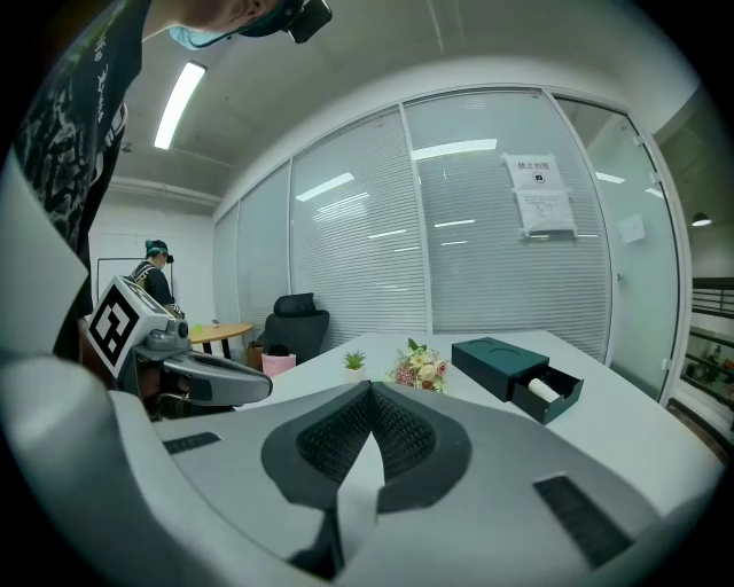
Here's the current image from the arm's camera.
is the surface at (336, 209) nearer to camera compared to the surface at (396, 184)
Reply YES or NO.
NO.
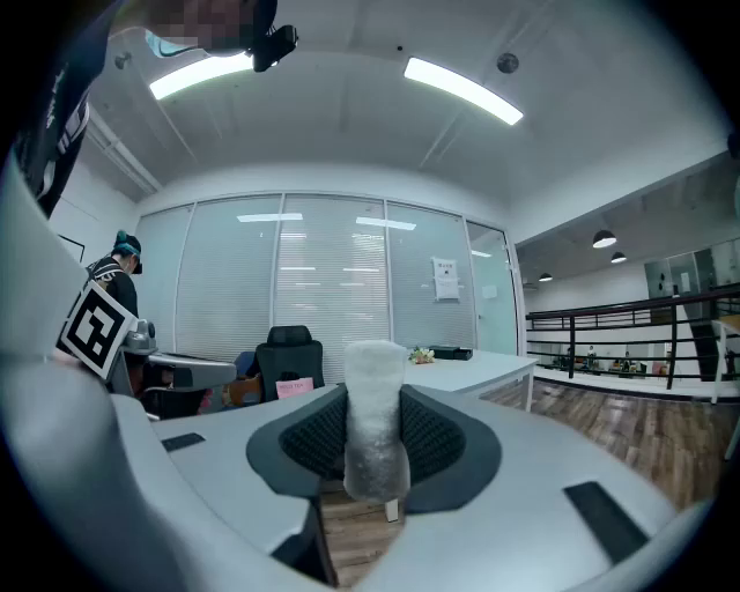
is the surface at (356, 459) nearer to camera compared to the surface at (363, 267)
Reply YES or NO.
YES.
